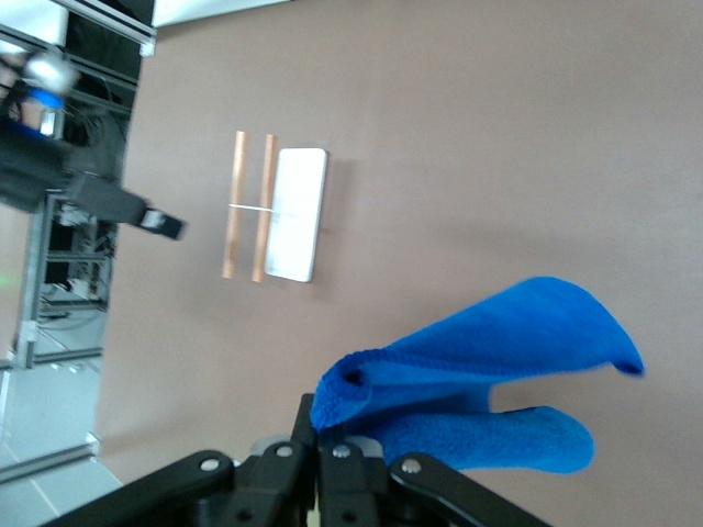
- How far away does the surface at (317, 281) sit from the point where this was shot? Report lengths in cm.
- About 77.0 centimetres.
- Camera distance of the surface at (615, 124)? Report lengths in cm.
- About 51.1 centimetres.
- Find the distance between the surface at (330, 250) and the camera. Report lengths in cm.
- About 75.5 centimetres.
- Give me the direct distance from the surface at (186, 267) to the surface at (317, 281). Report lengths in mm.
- About 405 millimetres.
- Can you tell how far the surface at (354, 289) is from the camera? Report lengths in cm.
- About 72.4 centimetres.
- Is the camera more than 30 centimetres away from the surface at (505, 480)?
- Yes.
